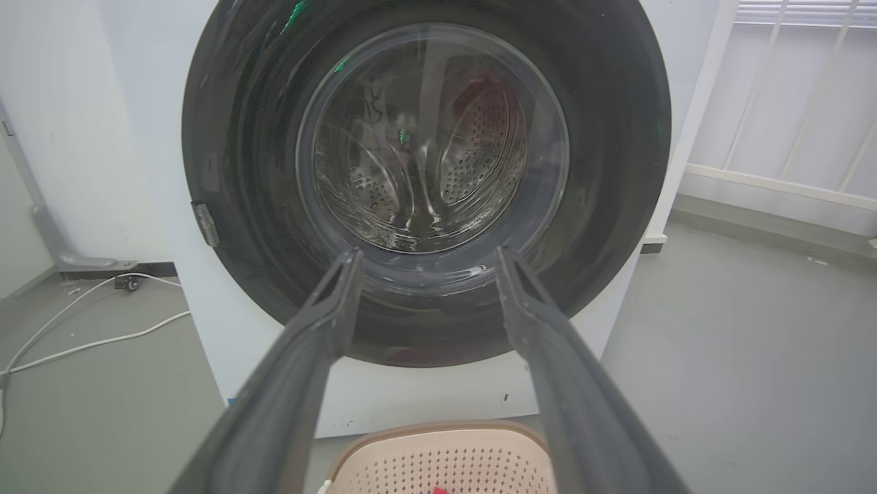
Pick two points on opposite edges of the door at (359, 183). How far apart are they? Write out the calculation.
Physical span ≈ 49.0 cm
Opposite edges: (188, 183), (661, 183)
Span in the image = 661 − 188 = 473 px
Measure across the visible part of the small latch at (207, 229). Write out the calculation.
Physical span ≈ 4.7 cm
Opposite edges: (199, 204), (214, 247)
Span in the image = √((214 − 199)² + (247 − 204)²) = 46 px
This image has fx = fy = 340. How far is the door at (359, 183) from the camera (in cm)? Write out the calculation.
Depth = focal length × physical span / span in the image = 340 × 49.0 / 473 = 35.2 cm
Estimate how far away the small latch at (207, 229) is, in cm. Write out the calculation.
Depth = focal length × physical span / span in the image = 340 × 4.7 / 46 = 34.7 cm
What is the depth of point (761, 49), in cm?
133.5
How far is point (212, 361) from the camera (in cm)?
46.4
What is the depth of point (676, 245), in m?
1.327
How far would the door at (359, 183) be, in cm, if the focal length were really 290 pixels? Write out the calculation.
Depth = focal length × physical span / span in the image = 290 × 49.0 / 473 = 30.0 cm
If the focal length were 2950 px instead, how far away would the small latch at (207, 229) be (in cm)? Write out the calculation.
Depth = focal length × physical span / span in the image = 2950 × 4.7 / 46 = 301.4 cm
